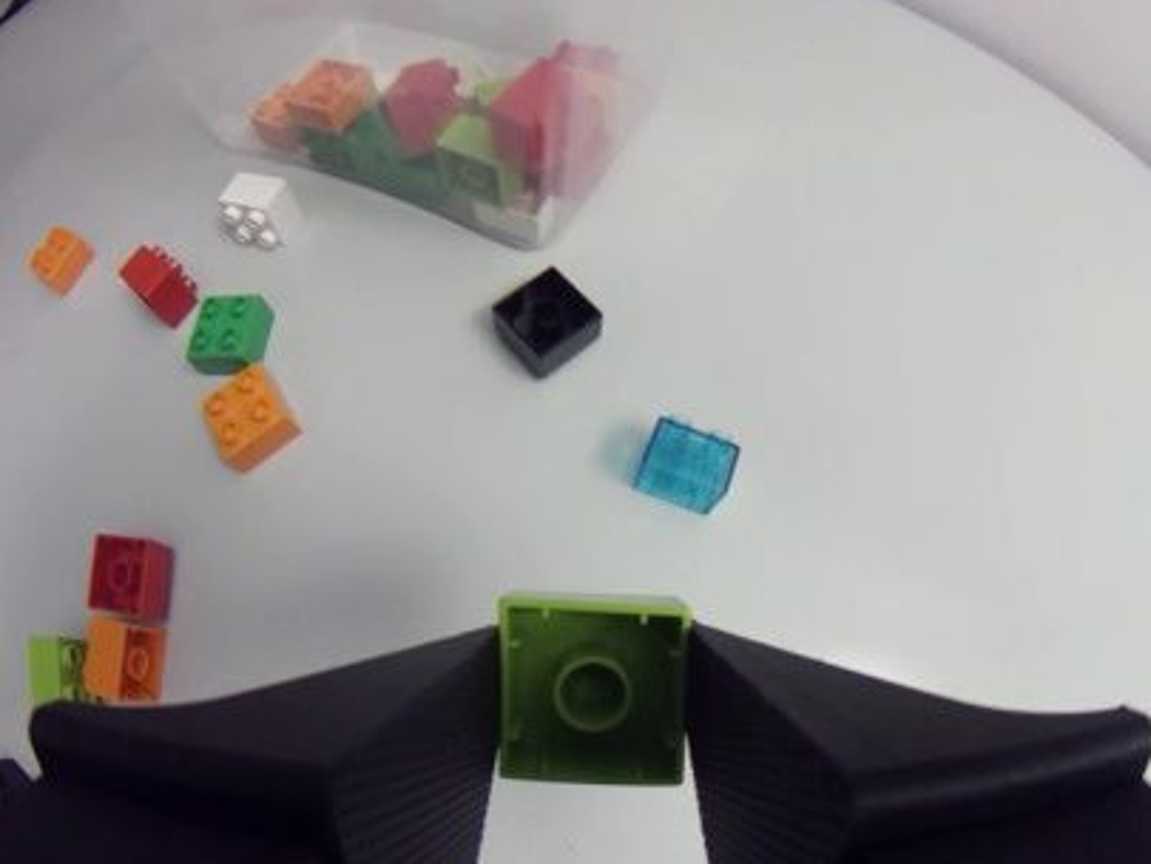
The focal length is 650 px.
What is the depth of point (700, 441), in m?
0.226
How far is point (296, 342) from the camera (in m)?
0.262
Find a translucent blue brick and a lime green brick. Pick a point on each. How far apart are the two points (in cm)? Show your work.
Translucent blue brick: pixel (689, 461), depth ≈ 22.4 cm
Lime green brick: pixel (592, 646), depth ≈ 9.8 cm
Difference across the image ≈ 4.4 cm
Depth difference = 22.4 − 9.8 = 12.6 cm
Total distance = √(difference across the image² + depth difference²) = √(4.4² + 12.6²) = 13.3 cm
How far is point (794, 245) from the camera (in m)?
0.292
